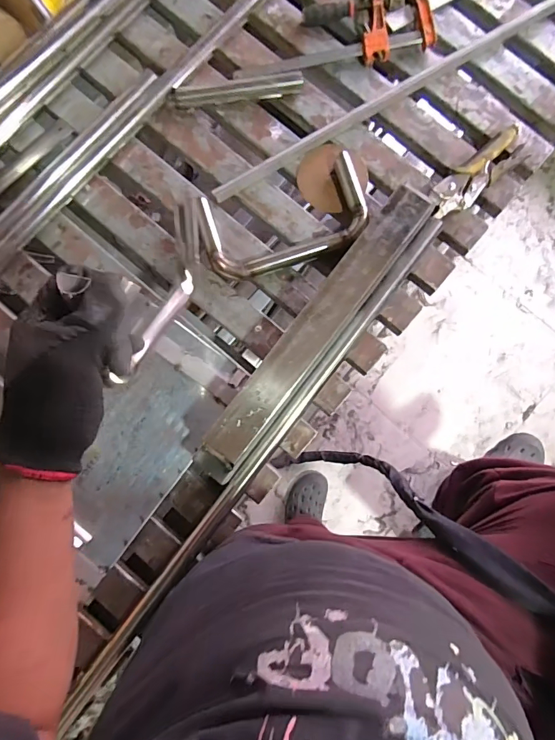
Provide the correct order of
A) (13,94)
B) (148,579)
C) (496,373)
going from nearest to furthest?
(148,579) < (13,94) < (496,373)

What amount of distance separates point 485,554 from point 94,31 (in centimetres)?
87.6

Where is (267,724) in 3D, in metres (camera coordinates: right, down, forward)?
(-0.006, 0.232, 0.270)

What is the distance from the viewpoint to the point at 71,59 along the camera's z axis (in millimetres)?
629

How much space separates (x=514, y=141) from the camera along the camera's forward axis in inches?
23.66

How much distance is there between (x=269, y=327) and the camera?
0.60 m

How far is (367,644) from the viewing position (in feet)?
1.03

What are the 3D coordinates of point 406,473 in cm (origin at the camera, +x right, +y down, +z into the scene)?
(43.2, 34.6, 139.2)

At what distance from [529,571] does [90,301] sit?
1.713 ft

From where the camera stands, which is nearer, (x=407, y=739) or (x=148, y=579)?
(x=407, y=739)

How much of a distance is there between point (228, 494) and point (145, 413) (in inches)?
6.22

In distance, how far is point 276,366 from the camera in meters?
0.51

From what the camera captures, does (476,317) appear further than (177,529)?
Yes

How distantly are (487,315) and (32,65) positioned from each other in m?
1.40

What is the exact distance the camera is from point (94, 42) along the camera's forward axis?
0.63 meters

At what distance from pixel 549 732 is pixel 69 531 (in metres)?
0.53

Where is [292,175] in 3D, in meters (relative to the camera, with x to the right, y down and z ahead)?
(0.022, -0.277, 0.622)

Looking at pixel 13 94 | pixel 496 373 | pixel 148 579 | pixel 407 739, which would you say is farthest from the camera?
pixel 496 373

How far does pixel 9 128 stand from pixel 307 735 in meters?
0.78

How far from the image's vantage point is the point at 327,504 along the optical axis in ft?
4.63

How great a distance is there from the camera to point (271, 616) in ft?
1.13

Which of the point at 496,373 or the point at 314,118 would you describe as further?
the point at 496,373

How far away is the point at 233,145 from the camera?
63.0 centimetres
